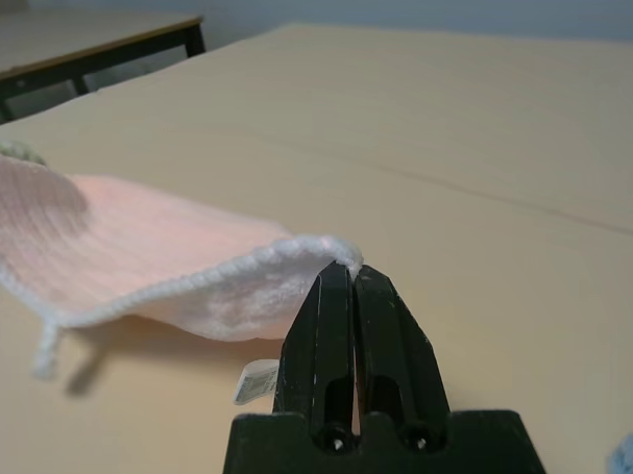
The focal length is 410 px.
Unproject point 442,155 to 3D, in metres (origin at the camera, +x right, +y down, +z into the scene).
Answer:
(0.142, -0.091, 0.466)

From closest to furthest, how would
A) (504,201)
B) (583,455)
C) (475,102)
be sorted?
(583,455) < (504,201) < (475,102)

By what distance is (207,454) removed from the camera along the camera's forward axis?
205 mm

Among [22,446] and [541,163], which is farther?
[541,163]

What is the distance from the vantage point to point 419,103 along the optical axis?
23.44 inches

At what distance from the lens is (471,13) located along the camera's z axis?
89.1 cm

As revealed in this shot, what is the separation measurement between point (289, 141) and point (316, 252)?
404 mm

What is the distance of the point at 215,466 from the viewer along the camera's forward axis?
201mm

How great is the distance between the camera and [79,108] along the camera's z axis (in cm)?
66.7

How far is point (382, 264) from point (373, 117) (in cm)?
30.6

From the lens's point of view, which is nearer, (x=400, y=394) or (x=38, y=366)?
(x=400, y=394)

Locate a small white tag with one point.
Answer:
[256, 381]

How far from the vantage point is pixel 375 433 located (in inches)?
2.48

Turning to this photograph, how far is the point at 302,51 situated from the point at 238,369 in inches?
30.95

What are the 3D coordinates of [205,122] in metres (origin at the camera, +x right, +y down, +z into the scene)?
(-0.157, -0.163, 0.584)

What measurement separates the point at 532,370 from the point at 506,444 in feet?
0.693

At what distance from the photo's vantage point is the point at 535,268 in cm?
31.2

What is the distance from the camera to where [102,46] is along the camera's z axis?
0.979 m
